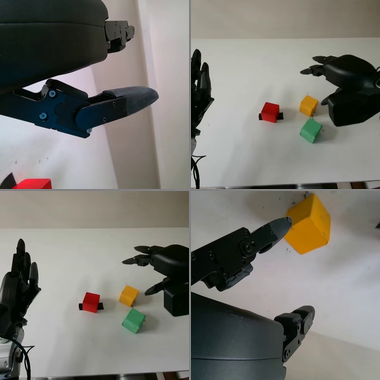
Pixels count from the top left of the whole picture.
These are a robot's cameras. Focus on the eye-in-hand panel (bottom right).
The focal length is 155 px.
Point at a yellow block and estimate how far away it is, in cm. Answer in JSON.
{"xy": [308, 225], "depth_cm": 18.1}
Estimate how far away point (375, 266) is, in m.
0.27
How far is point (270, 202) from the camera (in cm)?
22.3
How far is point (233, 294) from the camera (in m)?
0.52
